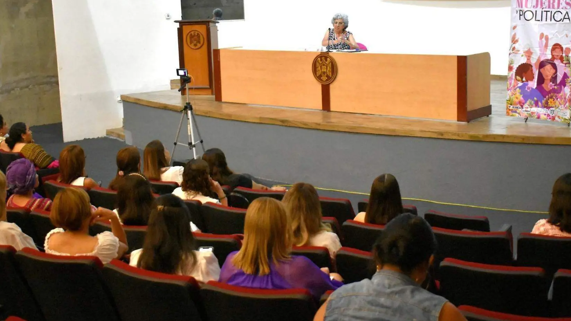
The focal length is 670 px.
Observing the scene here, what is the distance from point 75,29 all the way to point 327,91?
12.4 ft

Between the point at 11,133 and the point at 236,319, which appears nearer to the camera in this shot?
the point at 236,319

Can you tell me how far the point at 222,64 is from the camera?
7708mm

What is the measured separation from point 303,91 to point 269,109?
1.38 ft

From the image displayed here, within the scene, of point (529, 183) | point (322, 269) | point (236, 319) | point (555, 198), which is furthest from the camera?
point (529, 183)

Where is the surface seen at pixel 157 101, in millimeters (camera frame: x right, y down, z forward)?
(-1544, -710, 7996)

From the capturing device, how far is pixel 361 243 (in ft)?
11.1

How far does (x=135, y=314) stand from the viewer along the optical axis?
2565mm

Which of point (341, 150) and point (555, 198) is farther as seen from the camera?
point (341, 150)

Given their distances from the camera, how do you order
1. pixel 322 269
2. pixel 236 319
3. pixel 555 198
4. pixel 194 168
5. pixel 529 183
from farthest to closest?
1. pixel 529 183
2. pixel 194 168
3. pixel 555 198
4. pixel 322 269
5. pixel 236 319

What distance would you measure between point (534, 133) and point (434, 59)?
1158 mm

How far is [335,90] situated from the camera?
22.4 ft

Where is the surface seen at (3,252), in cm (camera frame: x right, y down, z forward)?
(-120, 39, 283)

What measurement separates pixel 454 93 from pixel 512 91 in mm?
491

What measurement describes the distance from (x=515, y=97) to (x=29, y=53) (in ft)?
22.6

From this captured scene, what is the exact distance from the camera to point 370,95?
21.6 ft

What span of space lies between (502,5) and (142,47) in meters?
4.87

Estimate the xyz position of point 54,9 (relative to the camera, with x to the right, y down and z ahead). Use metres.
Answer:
(-2.94, -1.92, 8.40)

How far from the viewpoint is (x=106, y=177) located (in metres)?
6.99

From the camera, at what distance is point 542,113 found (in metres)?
5.68

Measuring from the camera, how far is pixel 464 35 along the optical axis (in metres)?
9.01

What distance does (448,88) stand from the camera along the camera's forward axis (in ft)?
19.8
